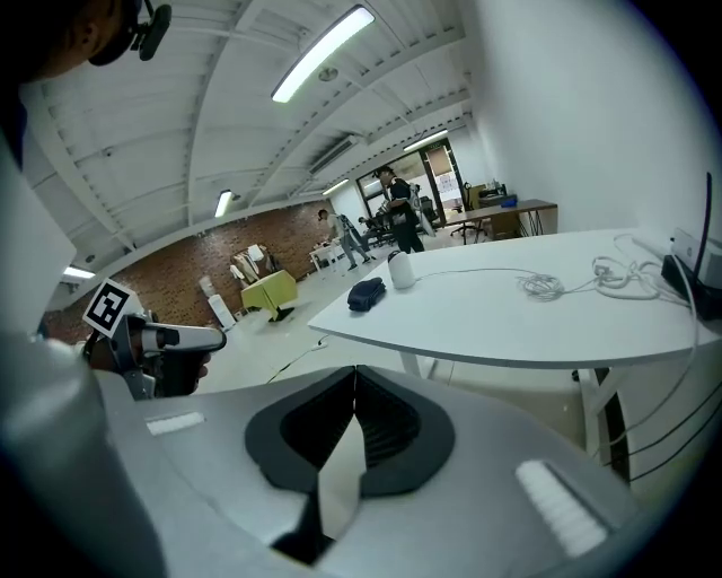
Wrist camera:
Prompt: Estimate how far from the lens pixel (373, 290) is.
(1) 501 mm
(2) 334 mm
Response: 1

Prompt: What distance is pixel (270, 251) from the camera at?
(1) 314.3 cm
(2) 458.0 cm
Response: 2

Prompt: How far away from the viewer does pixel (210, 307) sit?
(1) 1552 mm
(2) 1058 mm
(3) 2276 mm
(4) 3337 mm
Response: 4

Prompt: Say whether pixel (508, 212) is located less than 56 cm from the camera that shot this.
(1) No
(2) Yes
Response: 1

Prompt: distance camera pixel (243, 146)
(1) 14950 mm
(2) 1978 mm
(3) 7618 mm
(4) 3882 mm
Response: 2

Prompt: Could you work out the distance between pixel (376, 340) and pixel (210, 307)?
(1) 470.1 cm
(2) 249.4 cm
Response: 1

